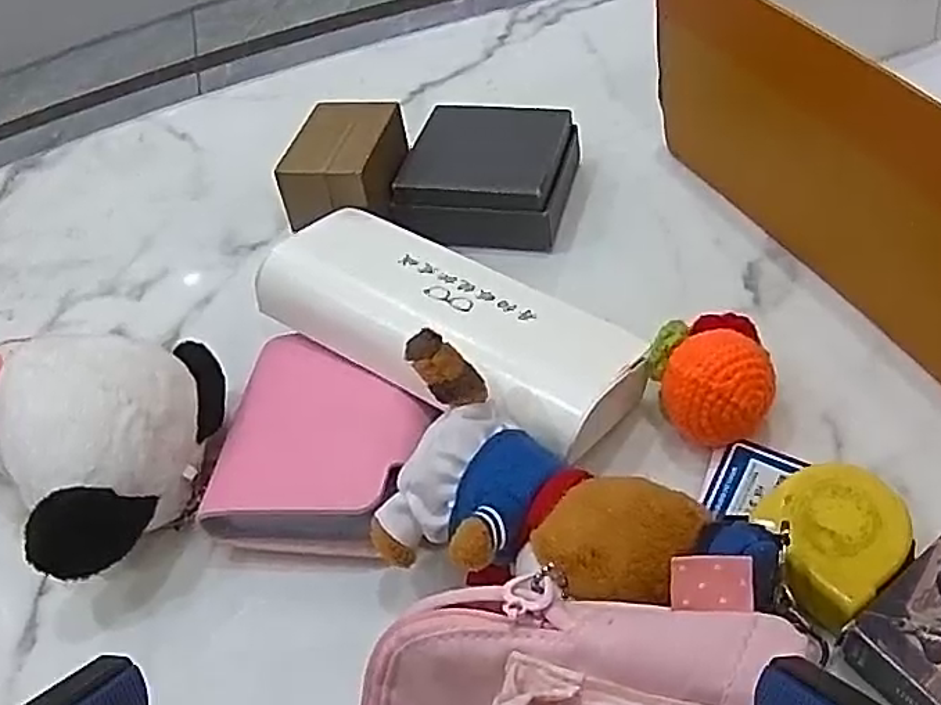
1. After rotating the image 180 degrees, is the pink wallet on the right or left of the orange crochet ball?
right
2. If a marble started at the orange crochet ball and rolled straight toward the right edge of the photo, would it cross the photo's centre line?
no
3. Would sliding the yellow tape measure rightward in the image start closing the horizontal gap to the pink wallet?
no
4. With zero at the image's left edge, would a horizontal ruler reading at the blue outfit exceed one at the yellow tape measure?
no
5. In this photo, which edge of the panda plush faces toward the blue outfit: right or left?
right
